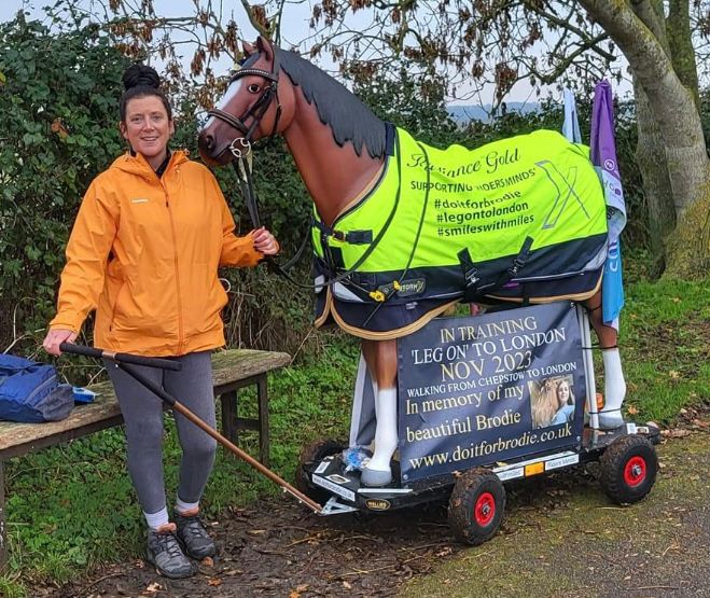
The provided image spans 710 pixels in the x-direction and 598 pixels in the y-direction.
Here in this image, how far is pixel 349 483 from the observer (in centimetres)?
413

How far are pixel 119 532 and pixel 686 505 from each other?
2.74 metres

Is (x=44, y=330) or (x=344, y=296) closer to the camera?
(x=344, y=296)

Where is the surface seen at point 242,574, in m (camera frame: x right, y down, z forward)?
(-0.49, 1.21, 3.92)

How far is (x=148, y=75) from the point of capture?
12.4 feet

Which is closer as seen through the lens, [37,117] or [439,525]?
[439,525]

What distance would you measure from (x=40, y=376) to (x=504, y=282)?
2161 millimetres

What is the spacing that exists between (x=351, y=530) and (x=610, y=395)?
1550 mm

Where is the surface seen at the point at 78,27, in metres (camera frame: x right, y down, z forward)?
(-1.68, -1.65, 5.44)

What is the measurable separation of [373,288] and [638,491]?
67.8 inches

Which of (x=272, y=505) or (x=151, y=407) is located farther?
(x=272, y=505)

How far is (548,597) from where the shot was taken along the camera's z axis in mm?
3531

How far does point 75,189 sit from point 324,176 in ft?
6.78

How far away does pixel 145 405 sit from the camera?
3.78m

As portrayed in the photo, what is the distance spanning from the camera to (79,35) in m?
5.40

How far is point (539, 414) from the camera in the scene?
4.39 meters

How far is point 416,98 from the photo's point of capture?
26.5 ft

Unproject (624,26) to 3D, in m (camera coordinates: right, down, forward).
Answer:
(2.18, -2.21, 7.26)

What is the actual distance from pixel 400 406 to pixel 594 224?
1.37 m

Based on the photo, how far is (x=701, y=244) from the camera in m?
8.28

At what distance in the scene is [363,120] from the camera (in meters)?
3.95
